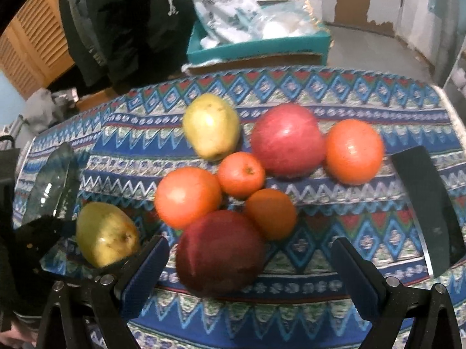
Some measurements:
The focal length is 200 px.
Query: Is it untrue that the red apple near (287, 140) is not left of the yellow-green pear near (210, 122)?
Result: no
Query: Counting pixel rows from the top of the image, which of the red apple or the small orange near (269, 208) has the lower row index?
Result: the red apple
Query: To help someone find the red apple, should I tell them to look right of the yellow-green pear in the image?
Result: yes
